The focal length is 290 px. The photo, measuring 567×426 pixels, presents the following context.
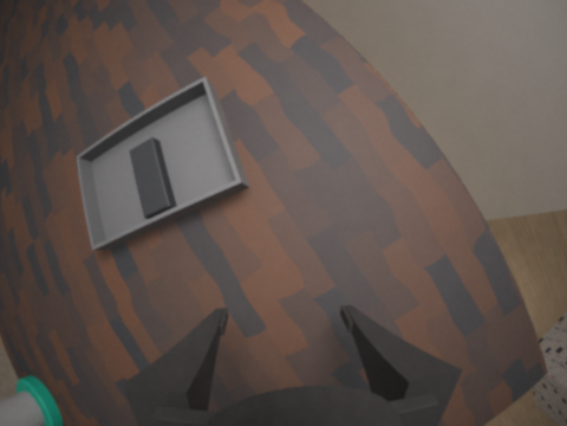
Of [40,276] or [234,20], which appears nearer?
[234,20]

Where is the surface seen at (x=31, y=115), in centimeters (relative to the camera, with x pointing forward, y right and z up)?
(27.6, -34.0, 13.4)

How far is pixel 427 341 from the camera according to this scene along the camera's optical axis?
18.1 centimetres

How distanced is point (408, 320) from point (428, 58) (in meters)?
0.61

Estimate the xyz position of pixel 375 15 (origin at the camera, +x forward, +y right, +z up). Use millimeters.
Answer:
(609, 241, 502)

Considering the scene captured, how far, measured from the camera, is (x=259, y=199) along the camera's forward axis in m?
0.21

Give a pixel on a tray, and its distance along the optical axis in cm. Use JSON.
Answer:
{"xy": [183, 160], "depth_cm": 22.1}

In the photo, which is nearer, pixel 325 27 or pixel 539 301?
pixel 325 27

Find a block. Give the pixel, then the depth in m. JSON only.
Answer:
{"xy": [151, 179], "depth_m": 0.210}

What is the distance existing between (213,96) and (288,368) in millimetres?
212

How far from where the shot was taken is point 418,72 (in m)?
0.63

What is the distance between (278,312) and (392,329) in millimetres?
84

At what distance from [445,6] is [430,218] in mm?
467

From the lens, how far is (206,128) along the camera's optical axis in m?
0.22

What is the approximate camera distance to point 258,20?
0.736 feet

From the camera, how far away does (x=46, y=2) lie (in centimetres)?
31.3

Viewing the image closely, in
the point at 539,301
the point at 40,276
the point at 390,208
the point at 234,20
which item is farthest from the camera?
the point at 539,301

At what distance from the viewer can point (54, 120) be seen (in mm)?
263

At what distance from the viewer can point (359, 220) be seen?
0.20 metres
